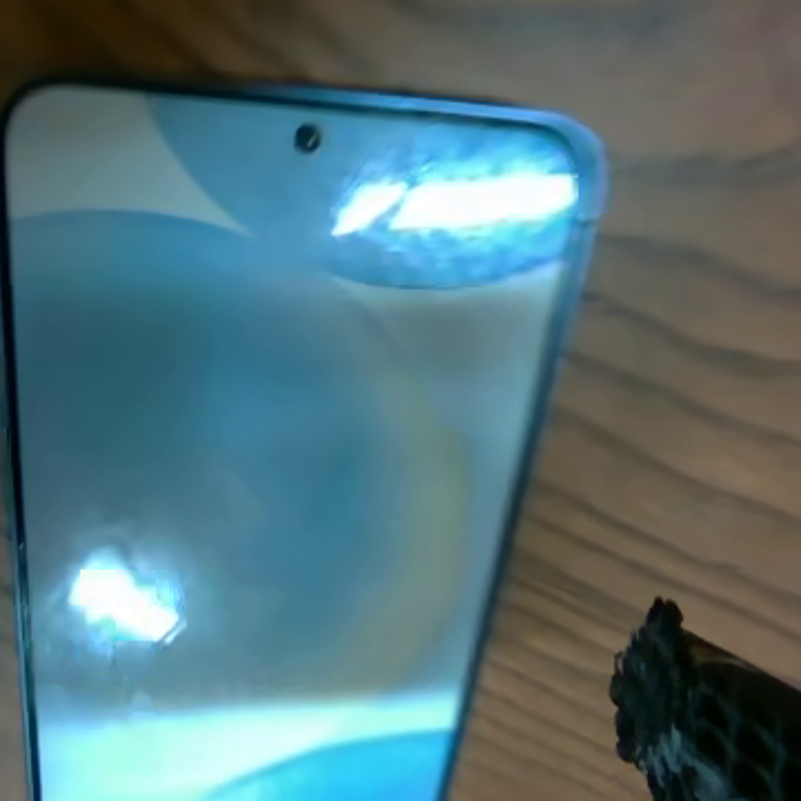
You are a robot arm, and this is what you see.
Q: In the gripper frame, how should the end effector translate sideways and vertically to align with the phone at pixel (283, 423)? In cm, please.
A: It's 0.1 cm left and 2.1 cm up.
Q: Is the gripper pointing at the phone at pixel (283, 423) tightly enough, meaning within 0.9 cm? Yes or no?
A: no
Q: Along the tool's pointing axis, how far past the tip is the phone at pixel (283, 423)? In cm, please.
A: Something like 2.6 cm.
